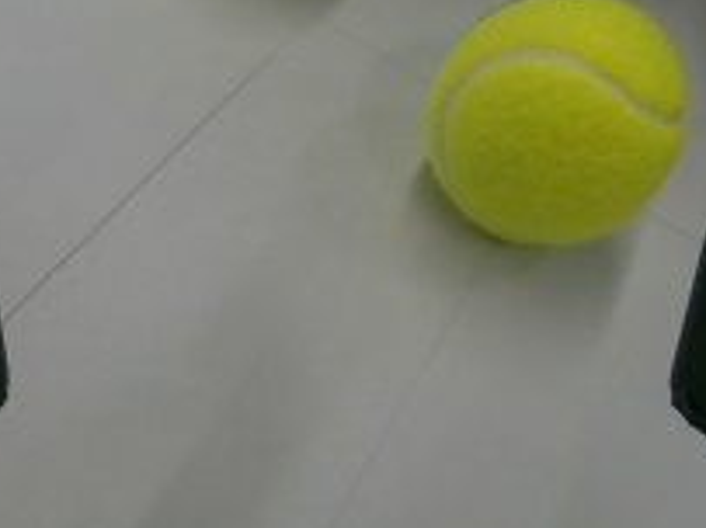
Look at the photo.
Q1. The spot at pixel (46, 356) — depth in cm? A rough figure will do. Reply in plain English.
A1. Maybe 17 cm.

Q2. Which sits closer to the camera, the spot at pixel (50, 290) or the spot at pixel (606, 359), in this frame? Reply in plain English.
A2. Going with the spot at pixel (50, 290).

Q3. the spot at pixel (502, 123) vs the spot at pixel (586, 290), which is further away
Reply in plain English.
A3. The spot at pixel (586, 290).

